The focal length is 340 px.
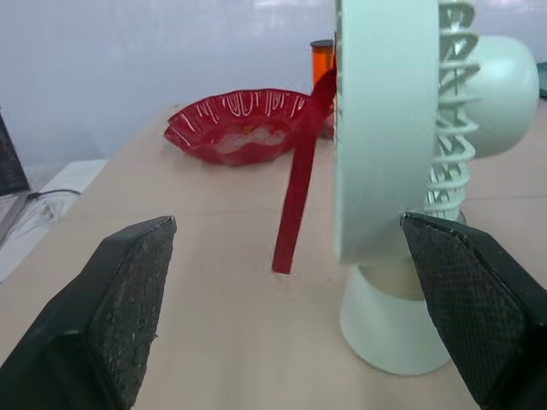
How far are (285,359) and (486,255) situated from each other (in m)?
0.18

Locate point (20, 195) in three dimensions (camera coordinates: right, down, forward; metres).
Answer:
(-0.496, -0.018, 0.647)

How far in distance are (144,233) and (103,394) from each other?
0.03 metres

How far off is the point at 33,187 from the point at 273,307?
0.66 metres

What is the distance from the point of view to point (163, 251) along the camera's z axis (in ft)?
0.30

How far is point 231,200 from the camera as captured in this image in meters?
0.39

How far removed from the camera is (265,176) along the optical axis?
0.43 meters

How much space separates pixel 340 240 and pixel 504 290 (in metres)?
0.06

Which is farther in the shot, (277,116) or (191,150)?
(277,116)

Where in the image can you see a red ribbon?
(299, 192)

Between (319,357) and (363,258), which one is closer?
(363,258)

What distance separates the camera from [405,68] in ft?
0.29

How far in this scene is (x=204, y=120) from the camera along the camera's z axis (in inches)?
21.05

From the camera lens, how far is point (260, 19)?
2.329 feet

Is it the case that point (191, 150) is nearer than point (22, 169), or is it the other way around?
point (191, 150)

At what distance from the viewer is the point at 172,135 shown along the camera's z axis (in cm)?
47.4

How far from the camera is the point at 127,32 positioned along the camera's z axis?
0.73 meters

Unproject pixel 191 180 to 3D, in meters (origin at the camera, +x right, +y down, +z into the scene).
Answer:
(-0.108, -0.030, 0.431)
